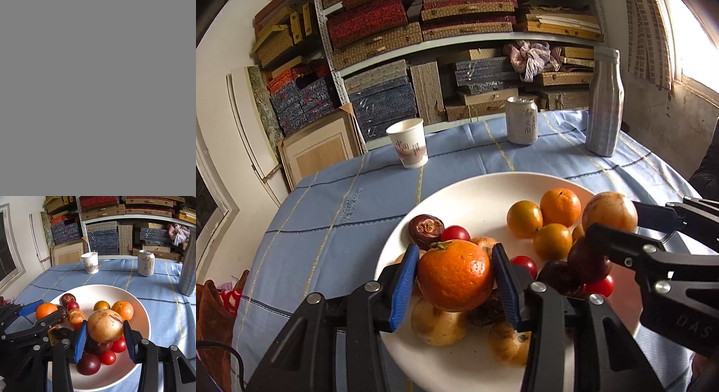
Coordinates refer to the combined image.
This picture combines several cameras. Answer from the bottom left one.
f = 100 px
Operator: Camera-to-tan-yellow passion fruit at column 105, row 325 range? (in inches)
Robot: 4
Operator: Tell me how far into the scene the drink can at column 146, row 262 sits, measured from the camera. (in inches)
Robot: 12
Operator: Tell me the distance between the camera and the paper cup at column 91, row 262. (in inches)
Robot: 16
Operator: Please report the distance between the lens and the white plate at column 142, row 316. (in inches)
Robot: 7
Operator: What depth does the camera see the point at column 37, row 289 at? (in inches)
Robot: 17
